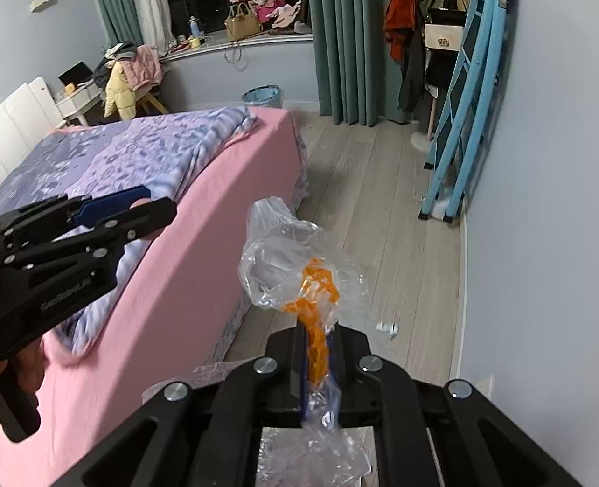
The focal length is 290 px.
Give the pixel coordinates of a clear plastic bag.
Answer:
(289, 253)

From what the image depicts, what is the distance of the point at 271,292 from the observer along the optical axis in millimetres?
117

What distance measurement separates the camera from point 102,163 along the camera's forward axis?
1.045 m

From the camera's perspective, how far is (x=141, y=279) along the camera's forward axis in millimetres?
602

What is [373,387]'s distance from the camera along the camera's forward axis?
0.072 meters

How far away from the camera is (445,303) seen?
0.892 meters

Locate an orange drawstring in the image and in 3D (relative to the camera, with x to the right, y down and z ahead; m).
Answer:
(315, 300), at (0.006, 0.022, 0.109)

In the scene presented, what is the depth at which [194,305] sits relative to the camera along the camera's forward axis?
0.725 metres

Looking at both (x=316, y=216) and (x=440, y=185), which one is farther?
(x=316, y=216)

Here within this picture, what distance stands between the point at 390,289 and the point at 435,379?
0.367 meters

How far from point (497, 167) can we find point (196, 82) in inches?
87.98

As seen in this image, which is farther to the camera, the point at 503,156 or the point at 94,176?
the point at 94,176

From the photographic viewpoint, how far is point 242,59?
1672mm

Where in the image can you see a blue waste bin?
(262, 95)

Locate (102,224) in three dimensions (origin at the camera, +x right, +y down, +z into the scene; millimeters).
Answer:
(-96, -9, 112)

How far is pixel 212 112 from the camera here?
0.991m

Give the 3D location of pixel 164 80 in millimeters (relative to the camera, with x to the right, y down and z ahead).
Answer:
(-1231, -1438, 1993)

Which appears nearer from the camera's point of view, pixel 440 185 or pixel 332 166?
pixel 440 185

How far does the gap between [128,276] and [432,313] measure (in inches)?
37.05

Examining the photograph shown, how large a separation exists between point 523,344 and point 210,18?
120.74 inches
